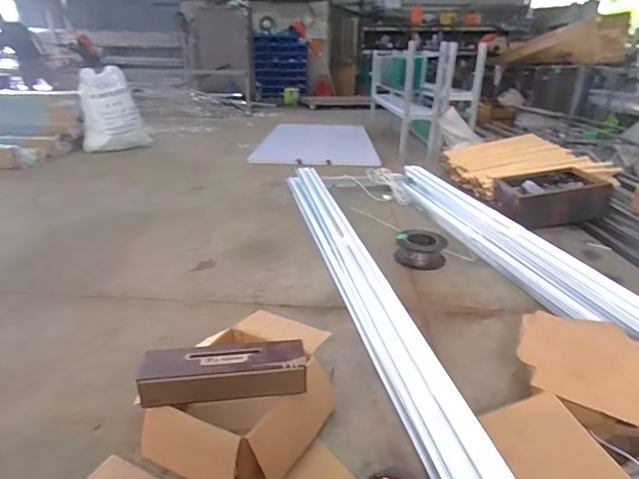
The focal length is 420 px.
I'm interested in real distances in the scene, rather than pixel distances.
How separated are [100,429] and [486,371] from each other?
109.1 centimetres

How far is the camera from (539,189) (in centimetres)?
239.4

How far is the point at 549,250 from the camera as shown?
5.714ft

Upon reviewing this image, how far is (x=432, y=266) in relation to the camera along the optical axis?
1881mm

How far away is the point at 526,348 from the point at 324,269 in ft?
2.94

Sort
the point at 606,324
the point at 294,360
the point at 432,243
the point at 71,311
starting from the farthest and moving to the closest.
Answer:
the point at 432,243, the point at 71,311, the point at 606,324, the point at 294,360

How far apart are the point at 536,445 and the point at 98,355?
4.115 ft

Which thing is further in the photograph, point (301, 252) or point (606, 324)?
point (301, 252)

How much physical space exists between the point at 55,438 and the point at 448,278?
1.47 m

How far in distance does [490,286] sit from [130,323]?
4.639 feet

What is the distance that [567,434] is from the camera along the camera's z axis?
3.019 feet

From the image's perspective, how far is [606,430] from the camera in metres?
0.98

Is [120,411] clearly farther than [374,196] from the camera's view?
No

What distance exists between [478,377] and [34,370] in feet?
4.49

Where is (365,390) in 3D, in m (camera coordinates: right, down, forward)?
(0.129, 0.427, 1.175)

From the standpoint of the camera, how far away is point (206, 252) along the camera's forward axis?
6.412ft

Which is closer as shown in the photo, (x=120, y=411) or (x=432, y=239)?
(x=120, y=411)

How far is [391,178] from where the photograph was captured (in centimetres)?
282.1

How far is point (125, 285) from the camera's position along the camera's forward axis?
1.74 meters

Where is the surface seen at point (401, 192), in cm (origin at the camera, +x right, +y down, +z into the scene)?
(53.9, -30.9, 274.0)

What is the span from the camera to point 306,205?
2.47 meters

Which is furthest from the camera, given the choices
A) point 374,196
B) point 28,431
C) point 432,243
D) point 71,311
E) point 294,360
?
point 374,196

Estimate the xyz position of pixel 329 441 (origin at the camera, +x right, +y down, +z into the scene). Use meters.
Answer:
(0.024, 0.506, 1.038)
